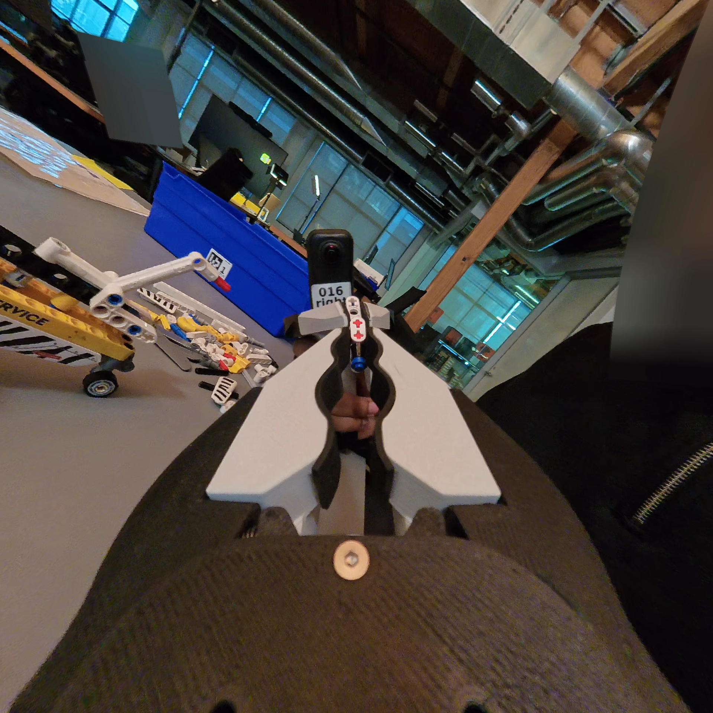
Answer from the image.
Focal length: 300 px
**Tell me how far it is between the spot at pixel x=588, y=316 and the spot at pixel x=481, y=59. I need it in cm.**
224 cm.

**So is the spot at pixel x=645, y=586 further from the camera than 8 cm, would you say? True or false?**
True.

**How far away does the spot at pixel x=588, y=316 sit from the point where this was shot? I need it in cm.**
275 cm.

